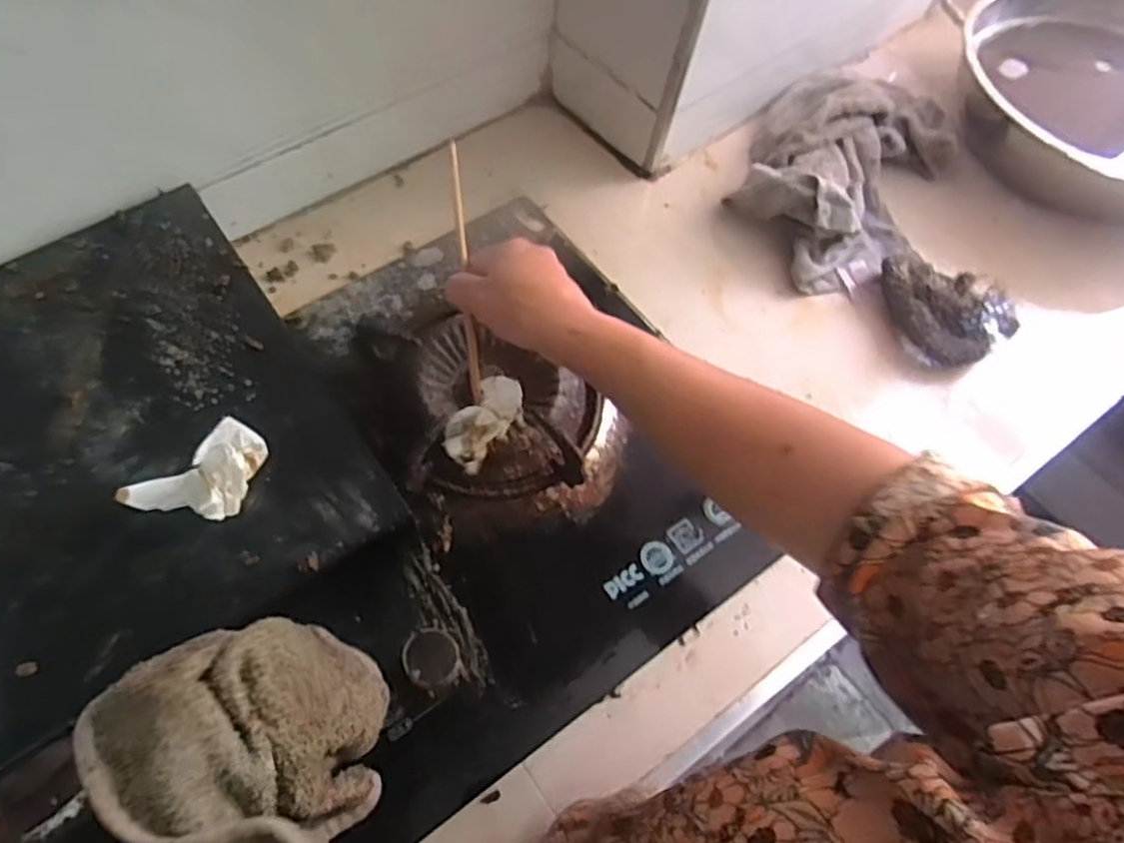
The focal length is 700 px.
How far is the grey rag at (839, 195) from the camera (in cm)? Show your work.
Edges: (896, 84), (799, 292)
Real size ≈ 22.7 cm
Size in the image = √((896 - 799)² + (292 - 84)²) = 230 px
Distance = focal length · real size / size in the image = 700 · 22.7 / 230 = 69.1 cm
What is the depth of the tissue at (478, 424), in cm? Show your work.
Edges: (515, 379), (452, 459)
Real size ≈ 6.7 cm
Size in the image = √((515 - 452)² + (459 - 379)²) = 102 px
Distance = focal length · real size / size in the image = 700 · 6.7 / 102 = 46.0 cm
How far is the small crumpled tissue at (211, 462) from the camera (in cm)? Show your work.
Edges: (129, 507), (248, 426)
Real size ≈ 8.8 cm
Size in the image = √((248 - 129)² + (507 - 426)²) = 144 px
Distance = focal length · real size / size in the image = 700 · 8.8 / 144 = 42.8 cm
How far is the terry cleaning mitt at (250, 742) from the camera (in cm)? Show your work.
Edges: (73, 730), (382, 728)
Real size ≈ 13.5 cm
Size in the image = √((382 - 73)² + (730 - 728)²) = 309 px
Distance = focal length · real size / size in the image = 700 · 13.5 / 309 = 30.6 cm
